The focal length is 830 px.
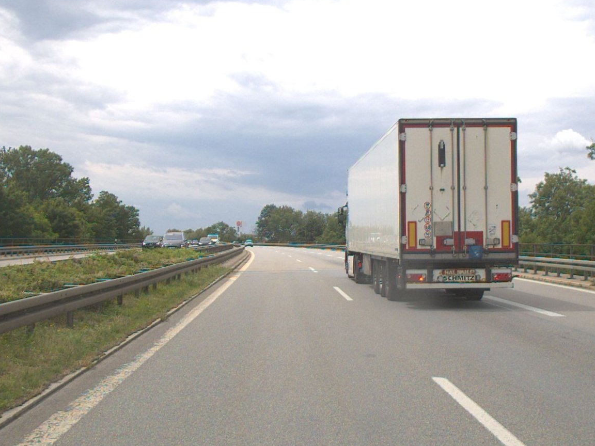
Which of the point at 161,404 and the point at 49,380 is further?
the point at 49,380

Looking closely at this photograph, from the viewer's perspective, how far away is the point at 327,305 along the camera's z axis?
20646 millimetres

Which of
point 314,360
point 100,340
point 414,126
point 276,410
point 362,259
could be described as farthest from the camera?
point 362,259

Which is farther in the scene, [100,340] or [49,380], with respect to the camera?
[100,340]

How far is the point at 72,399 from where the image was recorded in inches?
325

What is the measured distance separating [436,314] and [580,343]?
202 inches

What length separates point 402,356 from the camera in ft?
37.2

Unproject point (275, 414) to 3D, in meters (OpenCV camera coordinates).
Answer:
(-0.21, 1.70, 7.74)

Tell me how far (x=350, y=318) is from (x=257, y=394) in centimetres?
861

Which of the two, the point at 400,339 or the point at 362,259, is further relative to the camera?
the point at 362,259

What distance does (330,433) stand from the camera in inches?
271

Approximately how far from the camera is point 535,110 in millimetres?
17121

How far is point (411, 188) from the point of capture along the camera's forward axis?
17003 millimetres

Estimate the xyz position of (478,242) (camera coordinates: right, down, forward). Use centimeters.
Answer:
(370, 38, 1709)

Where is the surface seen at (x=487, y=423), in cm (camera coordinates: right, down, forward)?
(166, 167, 725)

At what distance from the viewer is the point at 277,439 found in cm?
671

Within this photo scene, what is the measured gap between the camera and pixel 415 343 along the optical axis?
12.9m

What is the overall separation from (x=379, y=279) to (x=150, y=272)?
21.6 feet

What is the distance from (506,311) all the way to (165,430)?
493 inches

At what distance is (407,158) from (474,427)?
10624mm

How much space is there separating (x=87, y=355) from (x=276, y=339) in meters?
3.80

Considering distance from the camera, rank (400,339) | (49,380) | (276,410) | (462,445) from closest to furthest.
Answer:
1. (462,445)
2. (276,410)
3. (49,380)
4. (400,339)

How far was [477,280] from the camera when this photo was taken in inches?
680
